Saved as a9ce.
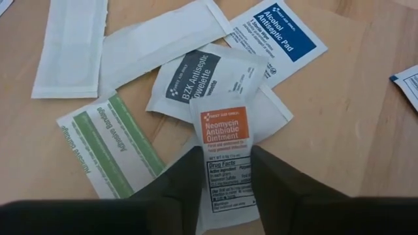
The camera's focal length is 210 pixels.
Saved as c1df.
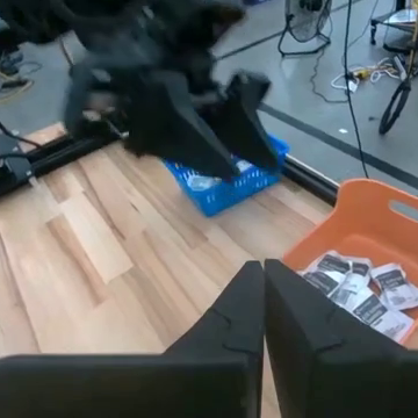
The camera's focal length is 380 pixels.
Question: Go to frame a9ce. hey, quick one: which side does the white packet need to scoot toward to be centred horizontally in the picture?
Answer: right

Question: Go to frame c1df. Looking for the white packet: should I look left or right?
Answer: right

